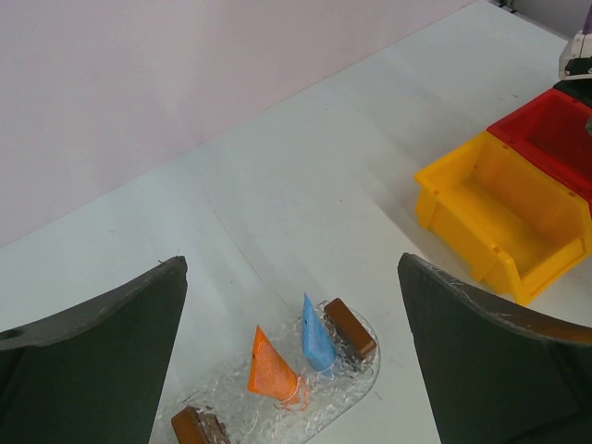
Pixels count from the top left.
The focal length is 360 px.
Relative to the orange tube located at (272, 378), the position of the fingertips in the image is higher.
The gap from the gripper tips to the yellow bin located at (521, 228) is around 41.6 centimeters.
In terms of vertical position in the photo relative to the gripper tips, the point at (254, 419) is further down.
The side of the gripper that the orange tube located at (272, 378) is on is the left.
